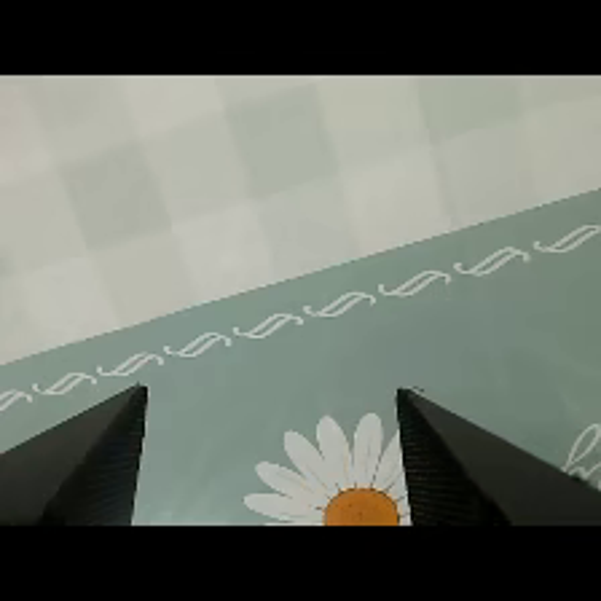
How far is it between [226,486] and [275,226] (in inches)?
5.41

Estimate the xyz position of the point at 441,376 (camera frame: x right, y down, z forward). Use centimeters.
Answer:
(7.7, 3.2, 30.7)

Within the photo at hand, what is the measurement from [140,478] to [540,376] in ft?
0.674

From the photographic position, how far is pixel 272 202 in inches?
11.35

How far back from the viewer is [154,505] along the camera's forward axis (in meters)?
0.339

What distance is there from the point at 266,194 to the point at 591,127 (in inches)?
5.52

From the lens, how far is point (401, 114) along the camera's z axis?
274 millimetres

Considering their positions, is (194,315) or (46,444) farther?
(194,315)

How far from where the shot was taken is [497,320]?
29.8cm

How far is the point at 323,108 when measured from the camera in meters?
0.275

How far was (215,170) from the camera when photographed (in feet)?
0.937

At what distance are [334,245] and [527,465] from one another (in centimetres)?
21.2

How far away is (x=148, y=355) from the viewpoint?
314mm

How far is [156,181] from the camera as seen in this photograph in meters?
0.288

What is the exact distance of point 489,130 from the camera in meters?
0.274

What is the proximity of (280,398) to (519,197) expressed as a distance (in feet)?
0.471

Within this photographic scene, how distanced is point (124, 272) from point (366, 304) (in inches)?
4.48

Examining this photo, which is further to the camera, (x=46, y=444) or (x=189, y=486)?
(x=189, y=486)

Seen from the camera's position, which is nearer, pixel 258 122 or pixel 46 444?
pixel 46 444

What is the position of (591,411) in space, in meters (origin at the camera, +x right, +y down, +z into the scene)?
(0.149, 0.048, 0.308)

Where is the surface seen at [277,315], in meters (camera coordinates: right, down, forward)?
(-0.001, 0.002, 0.304)
